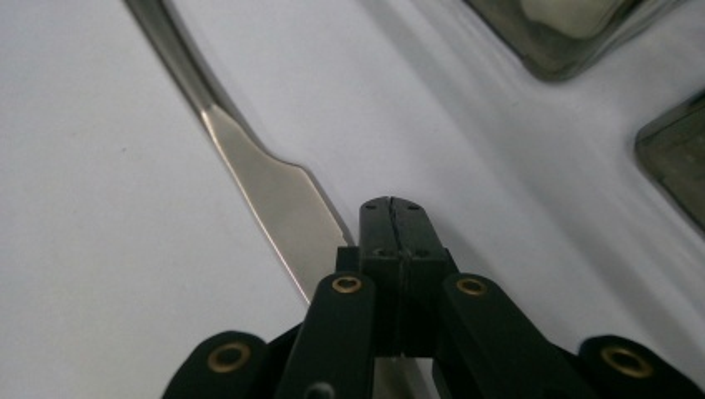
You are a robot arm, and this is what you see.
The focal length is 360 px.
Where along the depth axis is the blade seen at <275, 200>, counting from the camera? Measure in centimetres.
11.8
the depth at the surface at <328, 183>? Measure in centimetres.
11.7
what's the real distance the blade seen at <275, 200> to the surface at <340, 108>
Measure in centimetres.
3.8
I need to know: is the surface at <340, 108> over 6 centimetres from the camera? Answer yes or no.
Yes
